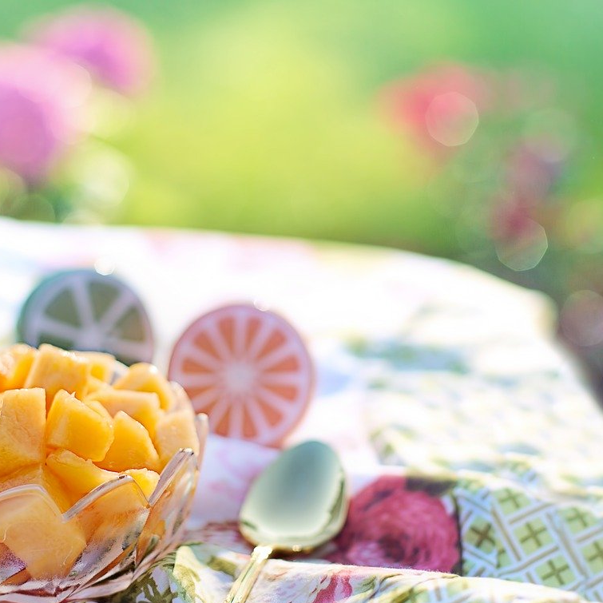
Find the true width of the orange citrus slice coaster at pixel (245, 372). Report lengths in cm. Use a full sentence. For the orange citrus slice coaster at pixel (245, 372), the width is 6.3 cm.
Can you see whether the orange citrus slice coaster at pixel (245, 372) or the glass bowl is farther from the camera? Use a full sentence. Between the glass bowl and the orange citrus slice coaster at pixel (245, 372), the one that lies farther from the camera is the orange citrus slice coaster.
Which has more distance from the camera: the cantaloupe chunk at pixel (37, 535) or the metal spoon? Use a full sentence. Between the metal spoon and the cantaloupe chunk at pixel (37, 535), the object deeper in the scene is the metal spoon.
